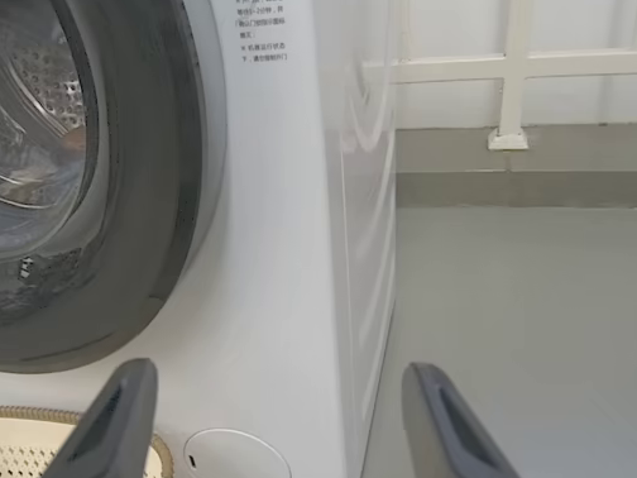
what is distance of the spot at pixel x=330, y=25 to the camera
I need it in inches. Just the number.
15.8

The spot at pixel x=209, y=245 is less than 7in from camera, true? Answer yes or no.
No.

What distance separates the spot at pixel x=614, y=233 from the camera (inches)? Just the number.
42.8

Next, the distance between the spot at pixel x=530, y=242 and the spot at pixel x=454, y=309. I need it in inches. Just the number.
9.7

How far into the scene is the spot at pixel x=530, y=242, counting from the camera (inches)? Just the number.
42.5

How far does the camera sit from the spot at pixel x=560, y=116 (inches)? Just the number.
50.0

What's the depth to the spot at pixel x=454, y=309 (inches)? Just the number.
36.1

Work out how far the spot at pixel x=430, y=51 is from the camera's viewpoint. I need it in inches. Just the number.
46.7

